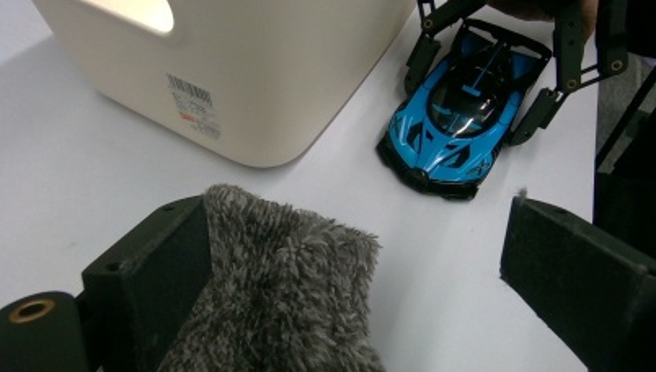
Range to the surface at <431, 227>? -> 20.5 cm
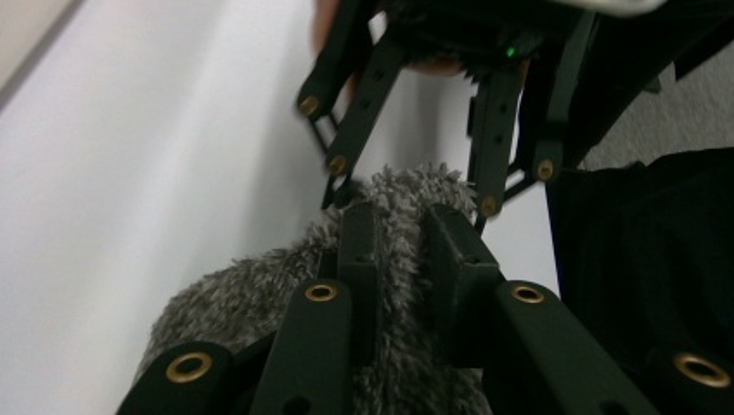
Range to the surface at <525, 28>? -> 11.2 cm
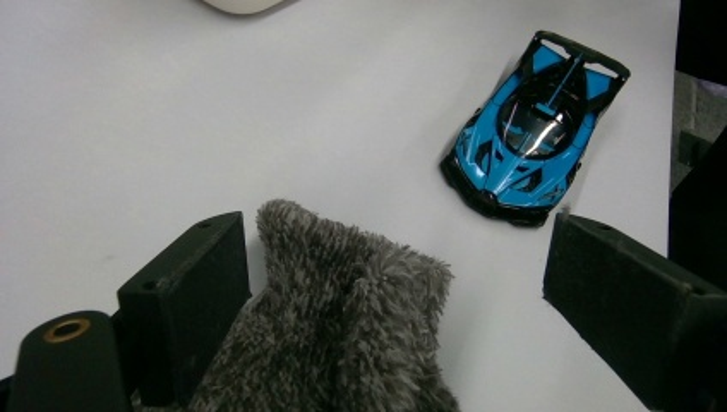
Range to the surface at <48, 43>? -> 25.0 cm
